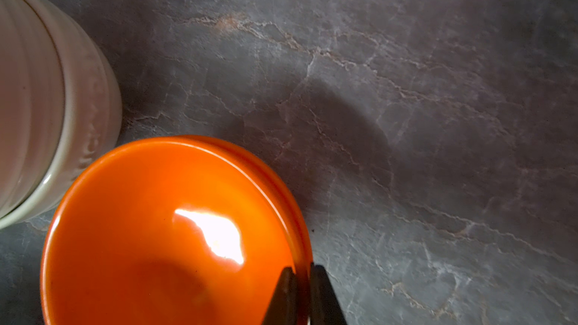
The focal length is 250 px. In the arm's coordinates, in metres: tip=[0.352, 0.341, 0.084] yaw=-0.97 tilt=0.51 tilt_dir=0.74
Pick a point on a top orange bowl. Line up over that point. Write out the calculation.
Top orange bowl: pixel (162, 248)
Spot straight below the gripper: (301, 282)
Error right in the picture ≈ -0.067 m
Error up in the picture ≈ 0.003 m
Picture right, in the arm's axes = (cos(yaw), sin(yaw)) = (cos(-0.97), sin(-0.97)) = (0.565, -0.825)
Picture up, in the arm's axes = (-sin(yaw), cos(yaw)) = (0.825, 0.565)
Move = error right × picture right + error up × picture up = -0.067 × (0.565, -0.825) + 0.003 × (0.825, 0.565) = (-0.035, 0.057) m
Goal = tip + move = (0.352, 0.341) + (-0.035, 0.057) = (0.317, 0.398) m
Length of the move = √((-0.035)² + 0.057²) = 0.067 m
Lined up already (within 0.02 m)? 0.067 ≥ 0.02, so no
